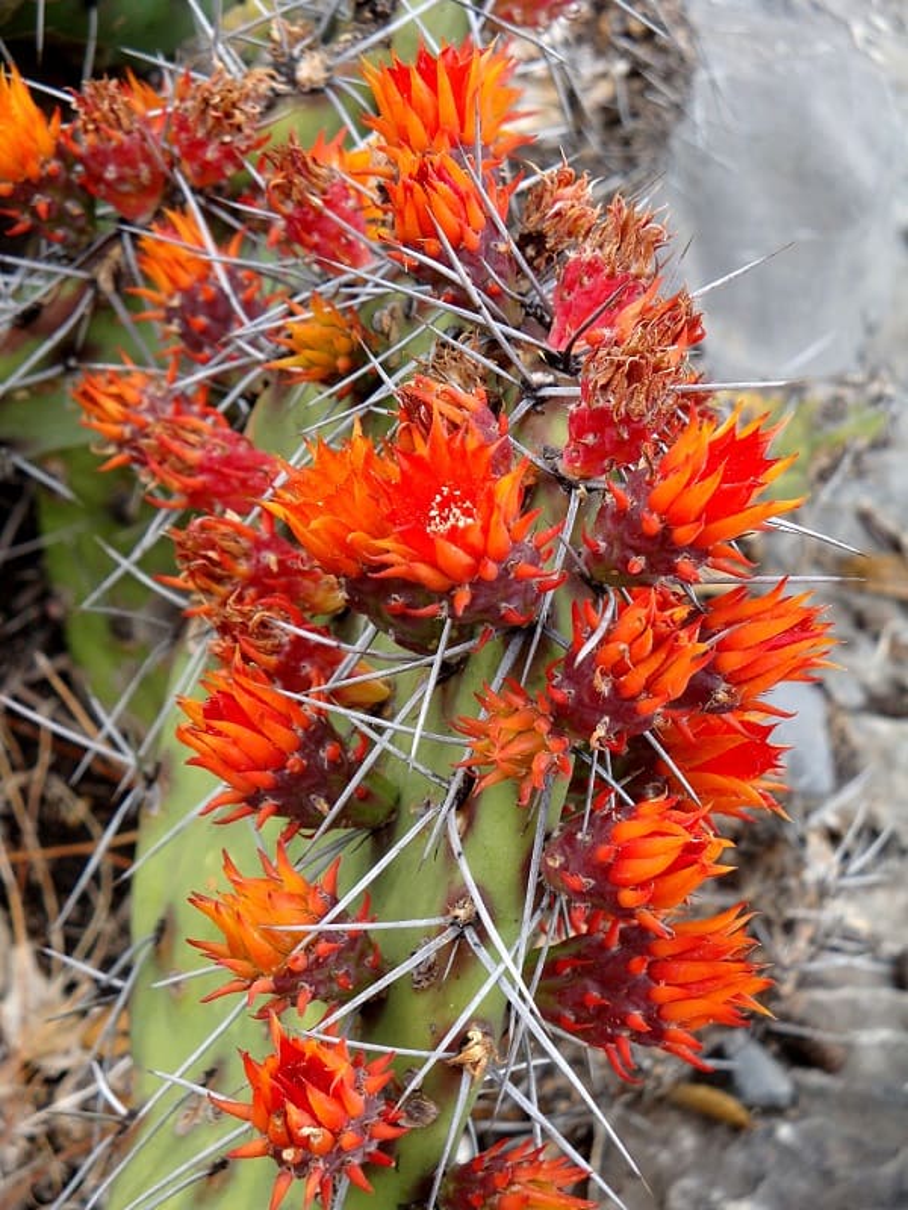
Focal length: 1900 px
Seen from the camera, the orange flower seen at column 421, row 522 lies at a depth of 31.0 centimetres.
Taking depth into account, the gray rock seen at column 805, row 738 and the orange flower seen at column 421, row 522 are 27.2 centimetres apart.
The true width of the orange flower seen at column 421, row 522 is 4.3 centimetres.
To fit around the gray rock seen at column 805, row 738, the fingers should spread 1.6 centimetres.
